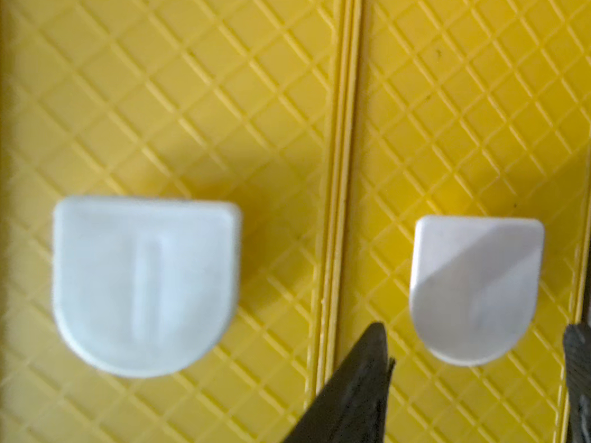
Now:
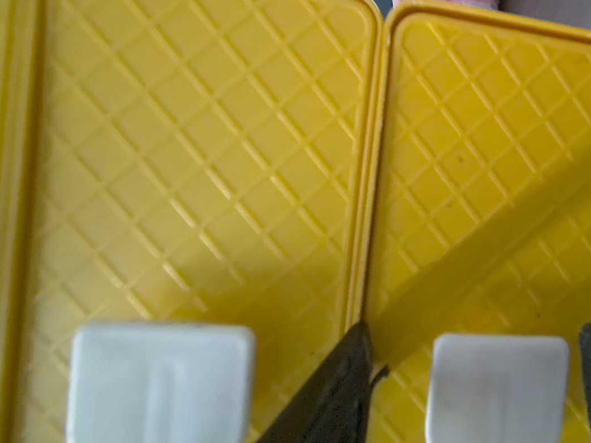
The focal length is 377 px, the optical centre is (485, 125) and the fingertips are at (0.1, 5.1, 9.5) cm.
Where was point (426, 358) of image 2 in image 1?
[408, 243]
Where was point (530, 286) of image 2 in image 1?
[507, 178]
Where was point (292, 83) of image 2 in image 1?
out of view
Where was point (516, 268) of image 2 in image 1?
[494, 160]
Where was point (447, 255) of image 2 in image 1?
[426, 147]
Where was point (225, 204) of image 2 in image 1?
[204, 89]
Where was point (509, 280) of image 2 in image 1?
[488, 171]
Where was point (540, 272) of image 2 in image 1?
[517, 164]
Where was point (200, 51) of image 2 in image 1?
out of view
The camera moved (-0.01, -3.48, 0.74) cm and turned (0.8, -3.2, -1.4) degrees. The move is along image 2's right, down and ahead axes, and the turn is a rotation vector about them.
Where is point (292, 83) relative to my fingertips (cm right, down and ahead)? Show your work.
In image 1: out of view, so can't triangulate
Depth by eye ≈ 9.4 cm
Right of the camera = (x - centre x) * depth / focal length = (292 - 485) * 9.4 / 377 = -4.8 cm
Down from the camera = (y - centre y) * depth / focal length = (83 - 125) * 9.4 / 377 = -1.0 cm
From the fingertips = (right, down, depth) - fingertips = (-4.8, -1.0, 9.4) - (0.1, 5.1, 9.5) = (-4.9, -6.1, -0.1) cm
Is that point where the fingertips would close? no
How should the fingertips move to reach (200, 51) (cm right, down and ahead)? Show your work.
In image 1: out of view, so can't triangulate
Depth by eye ≈ 9.2 cm
Right of the camera = (x - centre x) * depth / focal length = (200 - 485) * 9.2 / 377 = -7.0 cm
Down from the camera = (y - centre y) * depth / focal length = (51 - 125) * 9.2 / 377 = -1.8 cm
From the fingertips = (right, down, depth) - fingertips = (-7.0, -1.8, 9.2) - (0.1, 5.1, 9.5) = (-7.1, -6.9, -0.3) cm
Is that point where the fingertips would close? no
